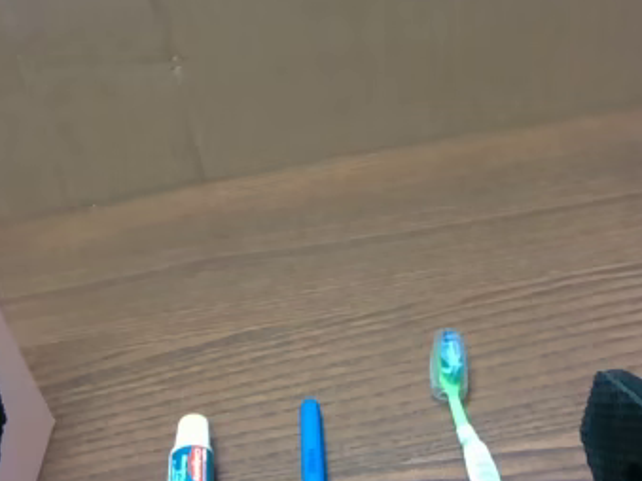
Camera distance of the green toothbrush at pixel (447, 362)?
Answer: around 12.8 in
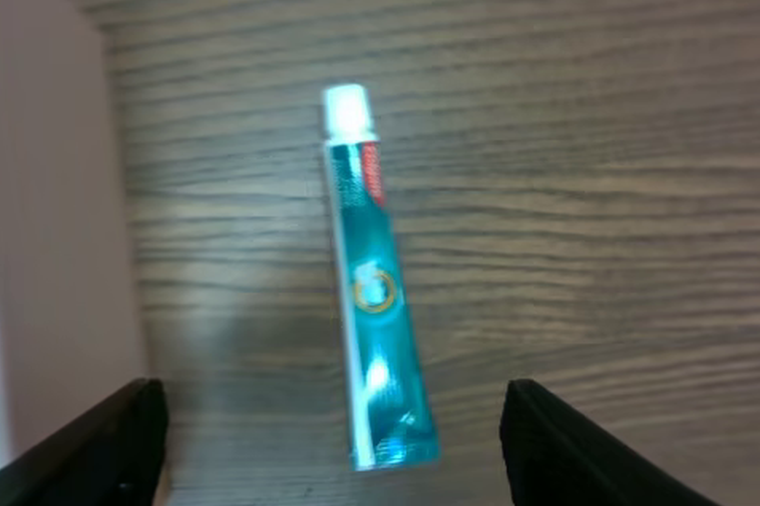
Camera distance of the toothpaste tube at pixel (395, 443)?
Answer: around 7.7 in
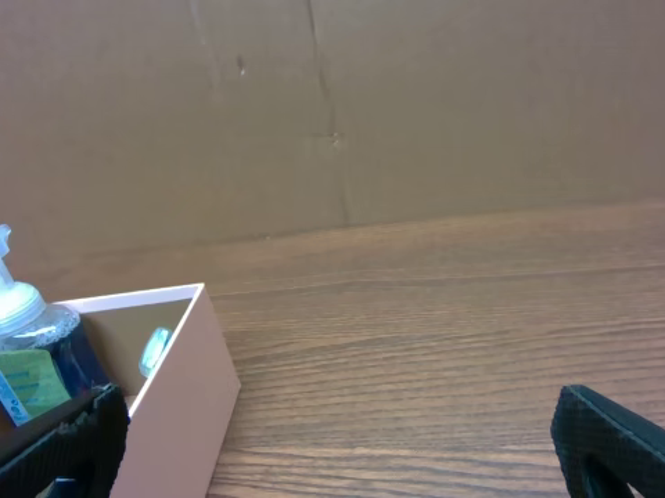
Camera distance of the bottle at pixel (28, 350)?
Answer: around 12.4 in
